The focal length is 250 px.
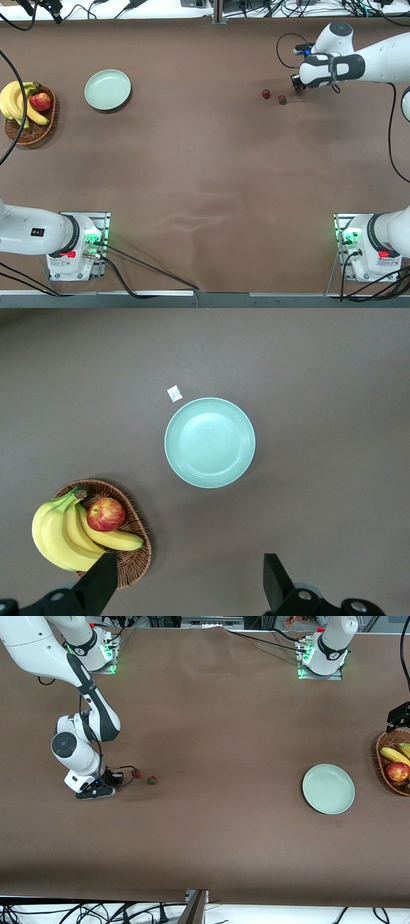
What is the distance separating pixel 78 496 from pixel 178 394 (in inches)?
11.84

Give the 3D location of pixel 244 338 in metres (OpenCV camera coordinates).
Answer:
(0.079, -0.267, 0.524)

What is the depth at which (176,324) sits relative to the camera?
1.704 ft

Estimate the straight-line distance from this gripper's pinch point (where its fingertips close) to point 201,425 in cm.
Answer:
41.5

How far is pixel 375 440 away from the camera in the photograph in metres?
0.56

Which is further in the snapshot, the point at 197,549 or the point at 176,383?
the point at 197,549

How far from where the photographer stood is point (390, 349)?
0.53 meters

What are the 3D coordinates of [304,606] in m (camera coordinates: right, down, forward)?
(0.038, 0.056, 0.097)

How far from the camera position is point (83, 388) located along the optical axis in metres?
0.54

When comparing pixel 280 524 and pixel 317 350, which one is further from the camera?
pixel 280 524

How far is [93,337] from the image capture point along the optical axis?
52.4 cm

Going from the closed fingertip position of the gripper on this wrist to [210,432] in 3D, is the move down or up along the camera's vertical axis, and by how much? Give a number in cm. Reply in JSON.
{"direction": "up", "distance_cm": 13.3}

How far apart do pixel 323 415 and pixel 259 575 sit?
415 mm

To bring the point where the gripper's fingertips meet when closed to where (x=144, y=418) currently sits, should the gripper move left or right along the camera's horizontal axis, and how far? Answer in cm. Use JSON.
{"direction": "left", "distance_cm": 12.9}

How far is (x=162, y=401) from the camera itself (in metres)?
0.55

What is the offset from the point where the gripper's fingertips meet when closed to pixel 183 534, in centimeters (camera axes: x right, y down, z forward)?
(-4.7, 10.6, 43.8)

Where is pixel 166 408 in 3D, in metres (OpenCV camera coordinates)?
(-0.089, -0.123, 0.550)

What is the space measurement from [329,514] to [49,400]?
2.289 ft

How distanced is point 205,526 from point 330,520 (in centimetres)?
30.2

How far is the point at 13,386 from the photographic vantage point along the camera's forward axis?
541mm

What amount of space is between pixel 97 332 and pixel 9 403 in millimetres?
253

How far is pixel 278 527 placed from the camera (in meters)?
0.60

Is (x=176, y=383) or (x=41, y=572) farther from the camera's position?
(x=41, y=572)

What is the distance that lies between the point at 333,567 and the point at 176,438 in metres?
0.50

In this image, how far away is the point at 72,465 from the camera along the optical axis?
1.875 feet
